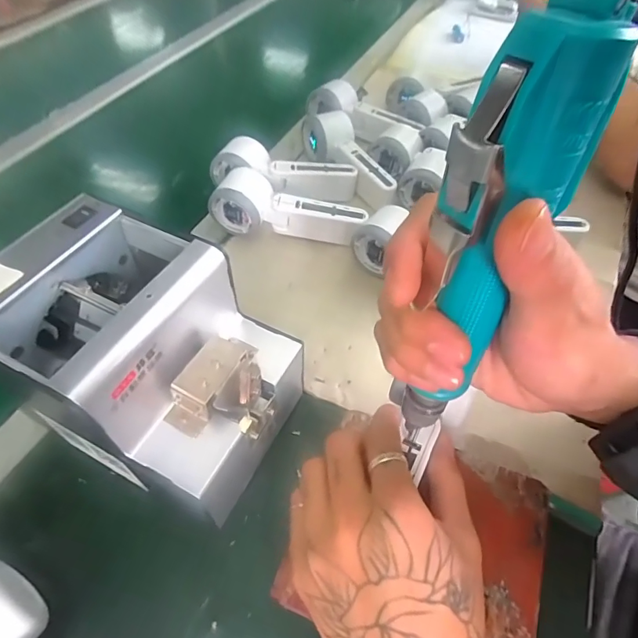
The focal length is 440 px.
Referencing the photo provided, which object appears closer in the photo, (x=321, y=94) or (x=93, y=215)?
(x=93, y=215)

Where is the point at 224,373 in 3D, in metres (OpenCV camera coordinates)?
(-0.059, 0.034, 0.273)

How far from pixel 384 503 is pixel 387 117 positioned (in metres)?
0.509

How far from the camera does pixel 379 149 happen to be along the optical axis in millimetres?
534

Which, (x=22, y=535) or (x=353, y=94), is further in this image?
(x=353, y=94)

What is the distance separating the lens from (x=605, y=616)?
0.371 metres

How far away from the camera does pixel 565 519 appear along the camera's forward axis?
0.307m

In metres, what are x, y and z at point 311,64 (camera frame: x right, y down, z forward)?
(-0.025, -0.872, 1.502)

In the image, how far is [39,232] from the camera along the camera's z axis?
278 millimetres

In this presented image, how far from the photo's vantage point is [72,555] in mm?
297

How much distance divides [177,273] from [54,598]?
0.733ft

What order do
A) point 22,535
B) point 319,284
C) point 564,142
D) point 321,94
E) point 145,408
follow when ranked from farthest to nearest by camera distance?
point 321,94, point 319,284, point 22,535, point 145,408, point 564,142

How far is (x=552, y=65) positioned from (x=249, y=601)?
32.5 centimetres

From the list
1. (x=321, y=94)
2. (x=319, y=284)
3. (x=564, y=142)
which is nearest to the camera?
(x=564, y=142)

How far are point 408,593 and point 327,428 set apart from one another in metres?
0.166

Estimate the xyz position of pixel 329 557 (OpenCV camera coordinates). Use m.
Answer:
(0.005, 0.115, 0.211)

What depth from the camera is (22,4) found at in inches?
38.28

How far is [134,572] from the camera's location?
29.3 cm

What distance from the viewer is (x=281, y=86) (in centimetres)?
166.7

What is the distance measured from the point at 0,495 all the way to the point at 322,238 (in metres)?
0.359

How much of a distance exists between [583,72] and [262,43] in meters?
1.576

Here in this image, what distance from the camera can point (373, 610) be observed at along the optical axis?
0.199 m
